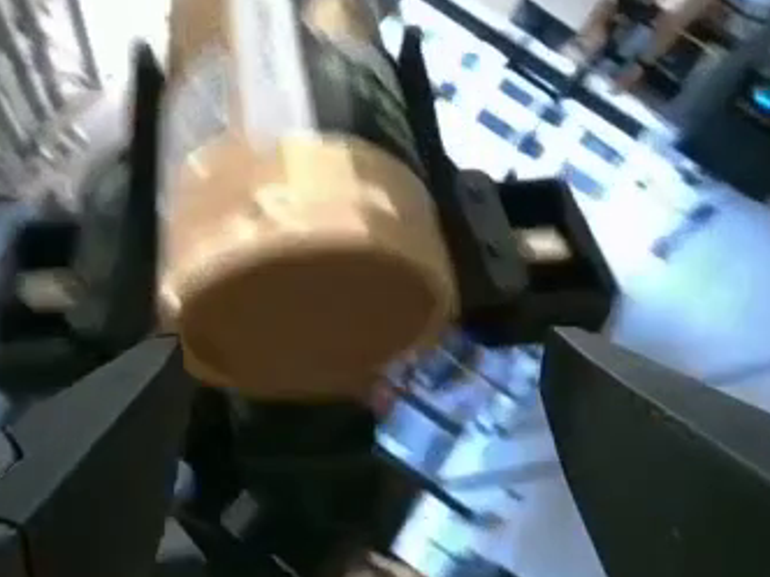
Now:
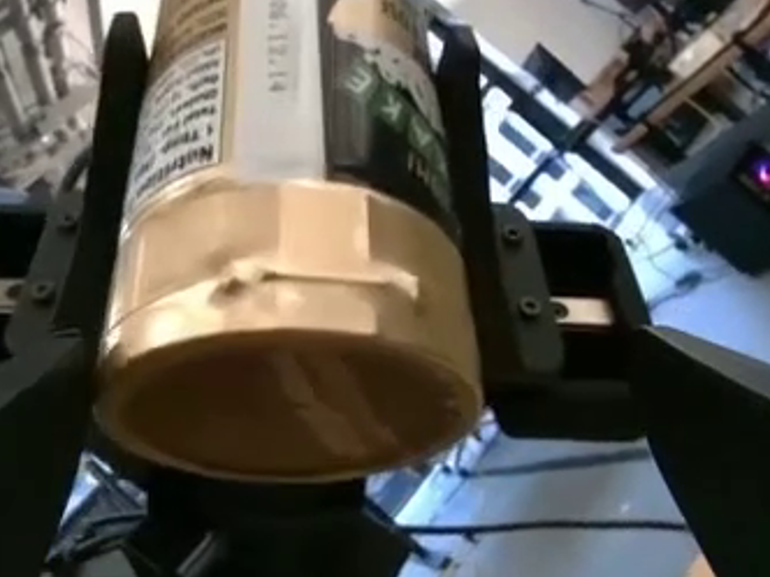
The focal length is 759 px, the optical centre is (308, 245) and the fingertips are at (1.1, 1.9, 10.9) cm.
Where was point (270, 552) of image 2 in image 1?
[298, 495]
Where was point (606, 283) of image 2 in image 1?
[563, 227]
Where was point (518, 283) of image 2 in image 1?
[484, 229]
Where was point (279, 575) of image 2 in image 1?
[311, 516]
